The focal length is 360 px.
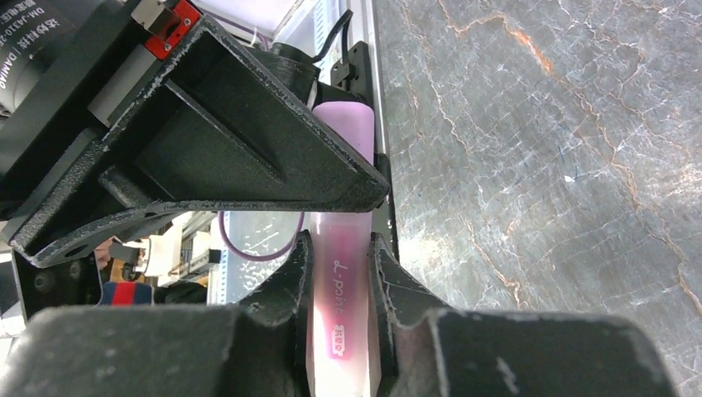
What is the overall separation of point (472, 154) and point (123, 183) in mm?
252

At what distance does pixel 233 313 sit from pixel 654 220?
24.0cm

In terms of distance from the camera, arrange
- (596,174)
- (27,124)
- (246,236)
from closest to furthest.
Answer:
(27,124), (596,174), (246,236)

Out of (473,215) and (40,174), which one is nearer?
(40,174)

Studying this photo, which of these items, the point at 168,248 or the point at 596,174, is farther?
the point at 168,248

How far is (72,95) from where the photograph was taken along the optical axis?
0.345 feet

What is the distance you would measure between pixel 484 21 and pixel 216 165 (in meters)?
0.281

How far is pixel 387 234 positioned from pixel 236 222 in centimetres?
42.9

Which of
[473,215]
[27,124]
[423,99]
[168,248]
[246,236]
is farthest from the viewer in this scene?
[168,248]

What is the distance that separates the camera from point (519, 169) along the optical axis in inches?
10.27

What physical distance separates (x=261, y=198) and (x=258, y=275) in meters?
0.488

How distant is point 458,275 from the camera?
289 mm

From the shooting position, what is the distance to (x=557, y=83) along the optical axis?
0.812ft

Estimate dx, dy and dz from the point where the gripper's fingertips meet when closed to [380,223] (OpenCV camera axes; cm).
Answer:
(3.4, 0.8, 22.2)

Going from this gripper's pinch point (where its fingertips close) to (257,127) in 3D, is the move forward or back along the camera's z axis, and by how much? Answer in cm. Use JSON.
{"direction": "back", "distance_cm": 2.8}

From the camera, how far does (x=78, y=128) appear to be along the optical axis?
0.115m

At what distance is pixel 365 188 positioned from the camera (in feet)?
0.409

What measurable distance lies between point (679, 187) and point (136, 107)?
0.255 meters

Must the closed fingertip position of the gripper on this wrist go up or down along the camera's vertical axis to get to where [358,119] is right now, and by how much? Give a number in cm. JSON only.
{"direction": "up", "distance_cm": 4.6}

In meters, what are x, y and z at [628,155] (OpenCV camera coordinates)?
(0.164, -0.026, 0.208)

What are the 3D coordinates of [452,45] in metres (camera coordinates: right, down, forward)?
(0.096, -0.142, 0.330)

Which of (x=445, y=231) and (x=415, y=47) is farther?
(x=415, y=47)

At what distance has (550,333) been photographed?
3.3cm

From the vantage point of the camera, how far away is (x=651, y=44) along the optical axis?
207mm

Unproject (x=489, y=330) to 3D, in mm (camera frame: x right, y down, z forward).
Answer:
(13, 12, 33)

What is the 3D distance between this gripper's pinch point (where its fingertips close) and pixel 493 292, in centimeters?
16.5

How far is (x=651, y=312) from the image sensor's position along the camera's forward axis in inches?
7.47
